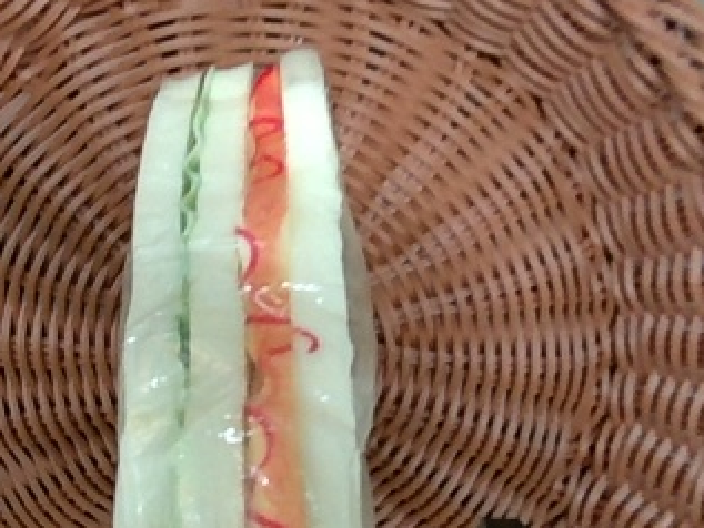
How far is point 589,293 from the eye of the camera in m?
0.271

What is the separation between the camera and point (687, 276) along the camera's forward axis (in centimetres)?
24.5

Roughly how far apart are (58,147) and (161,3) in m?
0.054

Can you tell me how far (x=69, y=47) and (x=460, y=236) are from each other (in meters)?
0.130

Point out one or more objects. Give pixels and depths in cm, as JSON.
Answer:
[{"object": "sandwich", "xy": [245, 402], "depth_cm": 16.8}, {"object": "basket", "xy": [578, 269], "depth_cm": 26.8}]

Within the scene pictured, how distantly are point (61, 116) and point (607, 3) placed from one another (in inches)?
6.19

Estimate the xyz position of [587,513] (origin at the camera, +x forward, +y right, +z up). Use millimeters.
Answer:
(272, 72, -77)

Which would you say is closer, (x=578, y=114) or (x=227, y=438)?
(x=227, y=438)

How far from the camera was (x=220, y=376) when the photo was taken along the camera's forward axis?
0.559 feet

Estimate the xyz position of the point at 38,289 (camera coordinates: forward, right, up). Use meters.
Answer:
(0.264, -0.098, -0.008)

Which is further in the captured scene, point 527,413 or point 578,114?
point 527,413

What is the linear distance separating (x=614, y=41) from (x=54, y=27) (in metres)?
0.156

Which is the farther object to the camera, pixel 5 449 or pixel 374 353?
pixel 5 449

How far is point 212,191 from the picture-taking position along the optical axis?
0.194 metres

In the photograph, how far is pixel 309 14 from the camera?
251mm

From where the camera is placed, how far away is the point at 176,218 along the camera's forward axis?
0.191 meters

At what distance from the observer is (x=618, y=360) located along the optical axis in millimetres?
272

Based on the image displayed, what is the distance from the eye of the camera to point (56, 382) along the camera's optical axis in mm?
268
